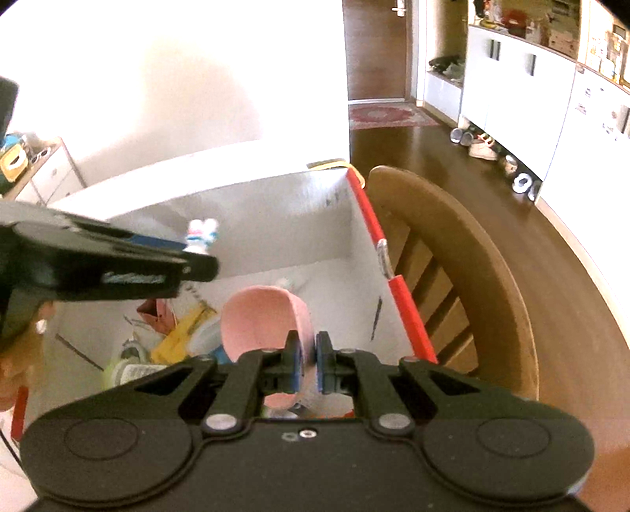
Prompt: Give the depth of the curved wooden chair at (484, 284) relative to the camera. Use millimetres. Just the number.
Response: 249

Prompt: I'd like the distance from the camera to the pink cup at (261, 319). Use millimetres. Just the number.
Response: 152

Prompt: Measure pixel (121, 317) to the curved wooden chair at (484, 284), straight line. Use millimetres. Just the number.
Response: 383

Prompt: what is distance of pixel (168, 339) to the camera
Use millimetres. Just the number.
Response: 223

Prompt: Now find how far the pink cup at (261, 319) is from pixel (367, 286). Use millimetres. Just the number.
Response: 103

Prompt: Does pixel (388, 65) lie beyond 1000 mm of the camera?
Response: Yep.

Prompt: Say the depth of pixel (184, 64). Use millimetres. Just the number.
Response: 822

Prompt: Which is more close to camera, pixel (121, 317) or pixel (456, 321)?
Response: pixel (121, 317)

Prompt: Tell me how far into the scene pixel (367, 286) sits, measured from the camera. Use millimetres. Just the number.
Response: 226

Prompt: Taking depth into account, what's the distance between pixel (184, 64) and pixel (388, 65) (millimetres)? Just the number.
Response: 2166

